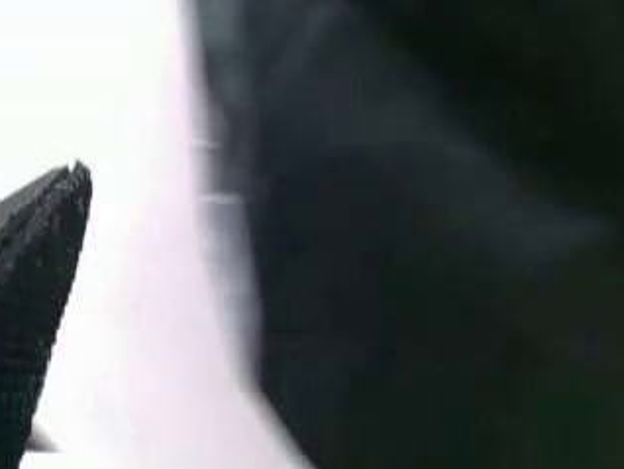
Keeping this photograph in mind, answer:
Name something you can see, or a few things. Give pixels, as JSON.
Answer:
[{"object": "bag", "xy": [503, 193]}]

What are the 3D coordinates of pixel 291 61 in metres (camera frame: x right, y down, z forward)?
(-0.014, -0.087, 0.423)

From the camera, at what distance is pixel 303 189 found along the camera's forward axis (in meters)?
0.449

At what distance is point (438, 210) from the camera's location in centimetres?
42.0

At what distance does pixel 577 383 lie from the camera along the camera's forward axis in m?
0.429

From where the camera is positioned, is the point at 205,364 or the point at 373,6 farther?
the point at 205,364

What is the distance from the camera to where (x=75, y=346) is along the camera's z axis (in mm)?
574

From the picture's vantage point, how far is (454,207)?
0.415 metres

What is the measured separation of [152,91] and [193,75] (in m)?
0.037

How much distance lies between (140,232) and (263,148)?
127 mm

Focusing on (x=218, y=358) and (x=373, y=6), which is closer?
(x=373, y=6)

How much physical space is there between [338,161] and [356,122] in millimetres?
25

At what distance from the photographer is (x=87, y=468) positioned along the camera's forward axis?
0.626 meters

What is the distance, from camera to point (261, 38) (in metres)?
0.424

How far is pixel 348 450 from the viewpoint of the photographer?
510 millimetres

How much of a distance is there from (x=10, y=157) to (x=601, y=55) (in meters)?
0.450

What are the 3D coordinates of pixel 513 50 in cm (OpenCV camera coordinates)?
(11.8, -8.2, 37.8)
